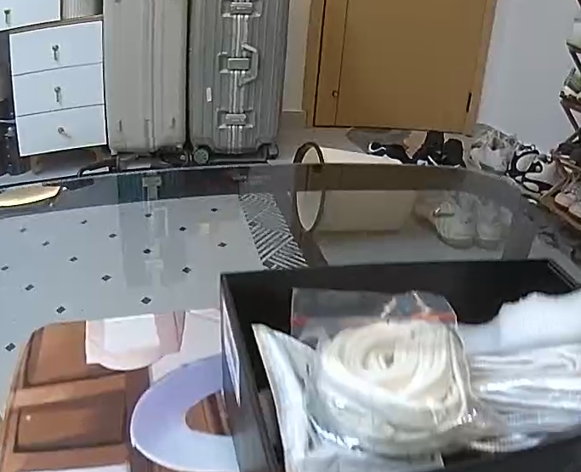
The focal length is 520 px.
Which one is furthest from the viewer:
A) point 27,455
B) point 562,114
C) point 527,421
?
point 562,114

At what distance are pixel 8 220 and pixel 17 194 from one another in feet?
0.220

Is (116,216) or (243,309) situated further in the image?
(116,216)

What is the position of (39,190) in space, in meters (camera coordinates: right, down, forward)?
(-0.273, -0.060, 0.528)

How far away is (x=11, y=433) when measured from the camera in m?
0.218

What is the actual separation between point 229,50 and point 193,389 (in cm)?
168.5

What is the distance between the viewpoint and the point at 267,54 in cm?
179.6

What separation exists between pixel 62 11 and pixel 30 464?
1.793 meters

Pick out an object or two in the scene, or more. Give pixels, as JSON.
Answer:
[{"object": "bagged rope", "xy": [390, 381]}]

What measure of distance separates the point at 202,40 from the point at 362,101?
0.991m

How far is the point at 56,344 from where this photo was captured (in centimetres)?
28.3

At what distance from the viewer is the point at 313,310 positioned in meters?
0.225

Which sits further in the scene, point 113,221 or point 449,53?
point 449,53

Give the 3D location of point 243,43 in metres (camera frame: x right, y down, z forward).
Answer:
(-0.169, -0.684, 1.757)

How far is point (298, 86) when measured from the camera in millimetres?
2385

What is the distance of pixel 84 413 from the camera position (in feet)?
0.772

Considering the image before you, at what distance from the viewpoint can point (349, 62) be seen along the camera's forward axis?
237.8cm

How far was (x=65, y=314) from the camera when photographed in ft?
1.044
